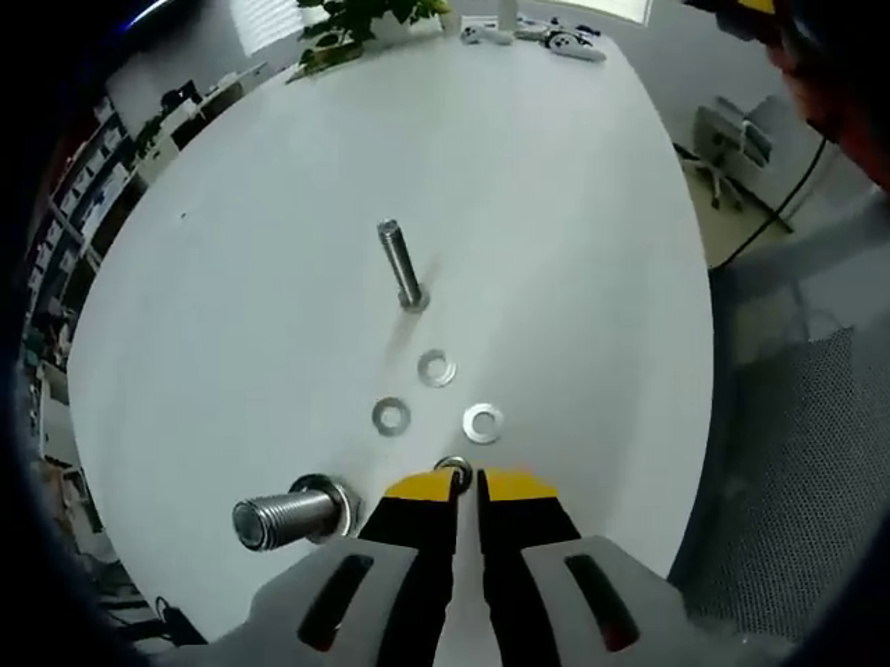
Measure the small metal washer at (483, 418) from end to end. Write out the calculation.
True span ≈ 2.0 cm
Endpoints: (483, 403), (483, 443)
Span in pixels = 443 - 403 = 40 px
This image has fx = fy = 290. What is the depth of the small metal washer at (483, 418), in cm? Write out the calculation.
Depth = focal length × true span / span in pixels = 290 × 2.0 / 40 = 14.5 cm
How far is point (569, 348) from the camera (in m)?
0.15
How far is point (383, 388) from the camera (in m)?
0.15
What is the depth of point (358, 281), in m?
0.17
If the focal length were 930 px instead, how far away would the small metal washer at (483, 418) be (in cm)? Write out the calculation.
Depth = focal length × true span / span in pixels = 930 × 2.0 / 40 = 46.5 cm
